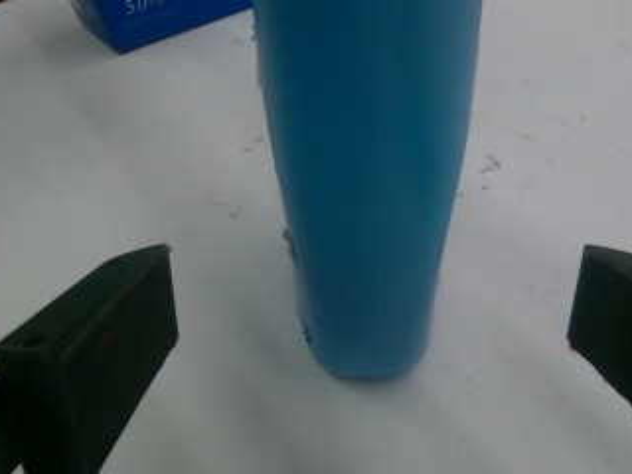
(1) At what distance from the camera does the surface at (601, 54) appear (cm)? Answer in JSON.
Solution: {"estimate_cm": 35.2}
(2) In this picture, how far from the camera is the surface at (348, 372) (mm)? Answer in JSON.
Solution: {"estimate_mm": 182}
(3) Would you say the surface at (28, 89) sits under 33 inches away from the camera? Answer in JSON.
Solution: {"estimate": true}
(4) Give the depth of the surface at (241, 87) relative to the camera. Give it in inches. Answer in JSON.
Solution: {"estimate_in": 14.5}
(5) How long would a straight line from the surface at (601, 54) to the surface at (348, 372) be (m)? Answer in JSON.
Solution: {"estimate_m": 0.355}
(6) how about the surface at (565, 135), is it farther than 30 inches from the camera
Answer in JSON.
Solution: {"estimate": false}
